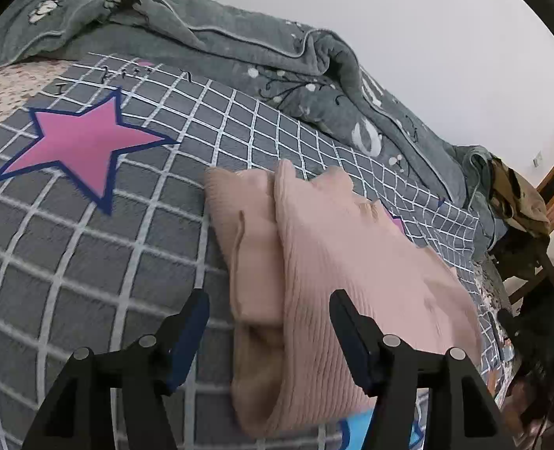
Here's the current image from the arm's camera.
Give a pixel on a rumpled grey quilt, and its distance along the optical axis in centimeters.
<234, 46>, 32.8 centimetres
Point <327, 432> and point <381, 197>: which is further from the camera?
Point <381, 197> is further.
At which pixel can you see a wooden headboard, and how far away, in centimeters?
The camera can't see the wooden headboard from here.
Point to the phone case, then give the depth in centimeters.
No phone case in view, so I can't say.
How much is the distance from point <424, 157> to point <318, 144>?
approx 31.7 centimetres
